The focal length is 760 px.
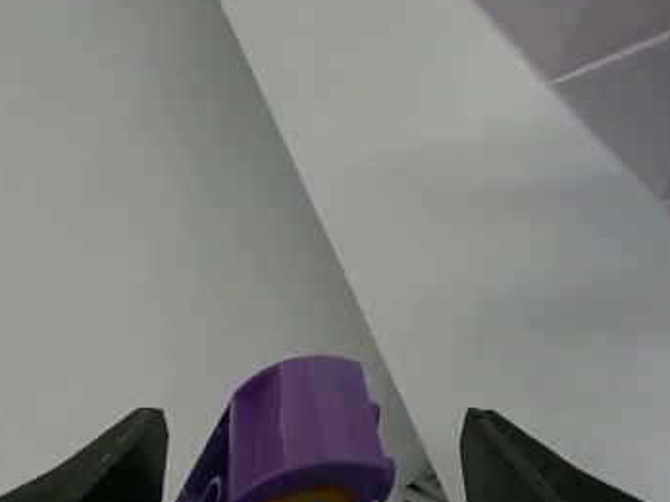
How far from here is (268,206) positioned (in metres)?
0.770

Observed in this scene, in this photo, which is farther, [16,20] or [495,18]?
[16,20]

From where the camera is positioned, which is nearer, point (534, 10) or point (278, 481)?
point (278, 481)

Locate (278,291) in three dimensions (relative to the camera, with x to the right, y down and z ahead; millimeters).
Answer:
(-58, 42, 775)

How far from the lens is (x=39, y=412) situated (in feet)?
2.190

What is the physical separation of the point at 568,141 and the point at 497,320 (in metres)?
0.167

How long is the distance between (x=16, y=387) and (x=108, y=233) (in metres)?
0.160

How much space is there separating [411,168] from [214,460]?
0.406 m

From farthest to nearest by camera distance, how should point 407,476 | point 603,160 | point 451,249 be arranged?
point 407,476 > point 451,249 > point 603,160

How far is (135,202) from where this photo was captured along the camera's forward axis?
0.711m

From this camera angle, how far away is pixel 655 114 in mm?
243

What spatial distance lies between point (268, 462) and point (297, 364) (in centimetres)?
2.5

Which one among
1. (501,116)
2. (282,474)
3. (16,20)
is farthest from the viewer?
(16,20)

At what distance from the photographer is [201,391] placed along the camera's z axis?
737 mm

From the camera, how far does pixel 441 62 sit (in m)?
0.447

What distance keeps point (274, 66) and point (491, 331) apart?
27.3 centimetres

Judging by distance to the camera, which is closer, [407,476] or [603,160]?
[603,160]

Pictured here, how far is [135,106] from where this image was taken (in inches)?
28.04

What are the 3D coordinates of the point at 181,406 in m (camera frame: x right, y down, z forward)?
(-0.149, 0.152, 0.727)

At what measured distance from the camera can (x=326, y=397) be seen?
0.129 meters

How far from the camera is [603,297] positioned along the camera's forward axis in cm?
42.3

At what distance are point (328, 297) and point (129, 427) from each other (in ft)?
2.226

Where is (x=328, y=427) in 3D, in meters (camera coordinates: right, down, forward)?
(-0.001, 0.029, 0.121)
